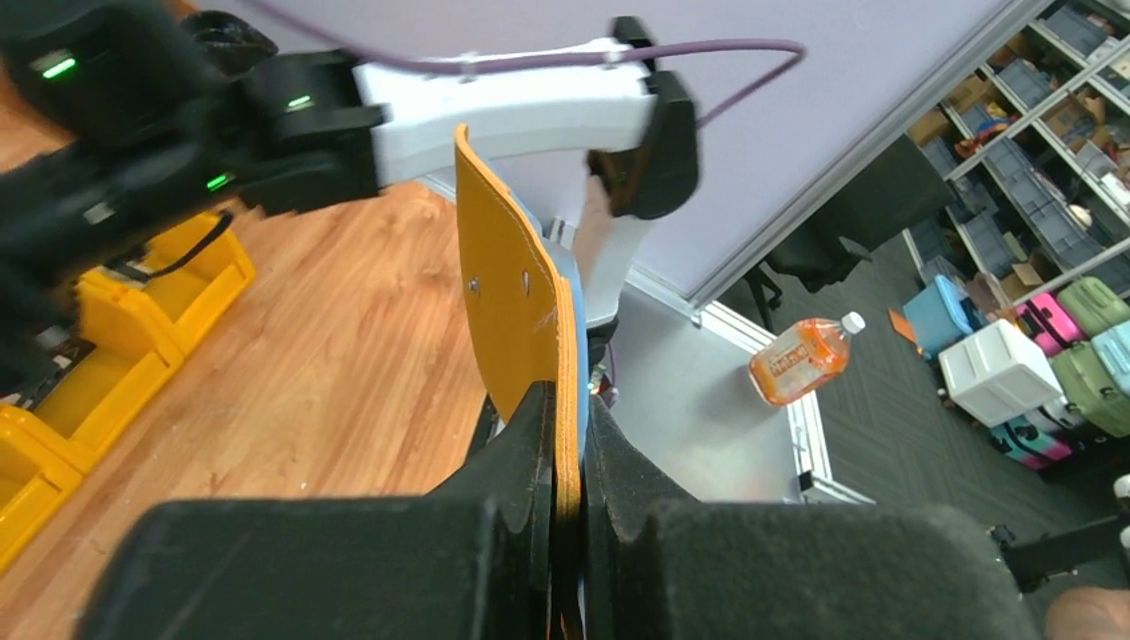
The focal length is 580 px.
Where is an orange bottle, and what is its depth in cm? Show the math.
Position in the image: (806, 356)
Edge pixels: (757, 389), (862, 318)
Size in pixels = √((862 − 757)² + (389 − 318)²) = 127 px
Actual size ≈ 20.4 cm
Distance = focal length × actual size ÷ size in pixels = 580 × 20.4 ÷ 127 = 93.2 cm
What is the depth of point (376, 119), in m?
0.31
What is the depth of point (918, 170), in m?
2.30
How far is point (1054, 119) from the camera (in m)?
4.17
